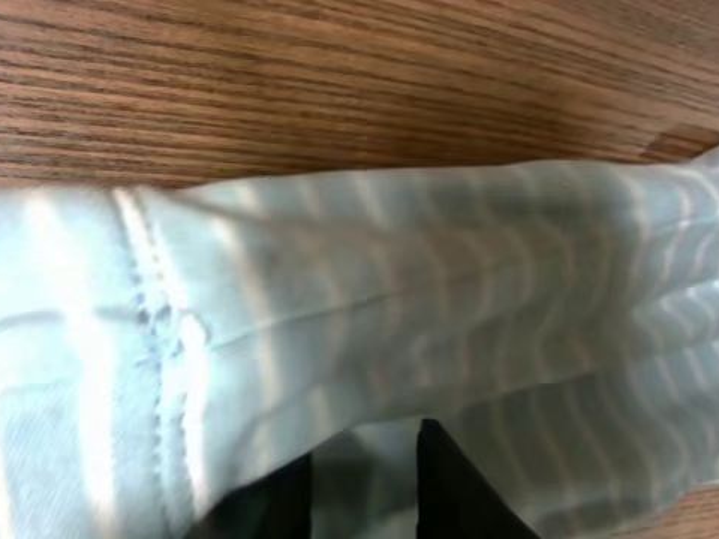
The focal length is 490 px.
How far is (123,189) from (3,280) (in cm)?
2.3

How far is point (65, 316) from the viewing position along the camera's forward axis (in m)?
0.08

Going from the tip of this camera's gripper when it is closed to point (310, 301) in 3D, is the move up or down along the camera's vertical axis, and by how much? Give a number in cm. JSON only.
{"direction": "up", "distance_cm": 2.8}

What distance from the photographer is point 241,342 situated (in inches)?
3.56

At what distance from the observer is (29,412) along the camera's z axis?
82mm

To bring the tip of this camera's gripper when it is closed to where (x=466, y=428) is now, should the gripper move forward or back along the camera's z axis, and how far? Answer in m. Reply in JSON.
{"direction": "forward", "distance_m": 0.019}

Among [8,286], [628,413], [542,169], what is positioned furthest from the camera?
[628,413]

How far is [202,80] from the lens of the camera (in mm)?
82

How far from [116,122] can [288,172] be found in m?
0.03

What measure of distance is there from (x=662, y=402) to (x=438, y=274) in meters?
0.09

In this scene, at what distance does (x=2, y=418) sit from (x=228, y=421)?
3.7cm

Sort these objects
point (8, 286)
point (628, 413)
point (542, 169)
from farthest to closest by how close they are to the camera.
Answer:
point (628, 413) > point (542, 169) > point (8, 286)

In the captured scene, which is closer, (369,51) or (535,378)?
(369,51)

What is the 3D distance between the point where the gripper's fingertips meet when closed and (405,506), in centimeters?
2.8

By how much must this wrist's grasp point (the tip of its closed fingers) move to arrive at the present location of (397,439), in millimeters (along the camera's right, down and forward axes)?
(8, 4, 13)

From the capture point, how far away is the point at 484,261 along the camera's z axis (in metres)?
0.10

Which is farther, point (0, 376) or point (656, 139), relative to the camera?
point (656, 139)

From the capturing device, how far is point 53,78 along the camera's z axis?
0.07 m

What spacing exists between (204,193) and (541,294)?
0.250 feet

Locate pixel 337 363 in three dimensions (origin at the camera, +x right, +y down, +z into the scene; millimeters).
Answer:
(-4, 19, 99)

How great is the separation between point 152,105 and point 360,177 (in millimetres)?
38

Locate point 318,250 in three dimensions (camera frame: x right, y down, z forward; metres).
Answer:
(-0.008, -0.004, 0.092)

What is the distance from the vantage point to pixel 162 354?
0.09m

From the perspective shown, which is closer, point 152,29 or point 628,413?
point 152,29

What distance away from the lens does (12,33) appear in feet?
0.24

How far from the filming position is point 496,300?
4.21 inches

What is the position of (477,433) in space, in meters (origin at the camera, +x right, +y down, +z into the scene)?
(0.028, 0.039, 0.116)
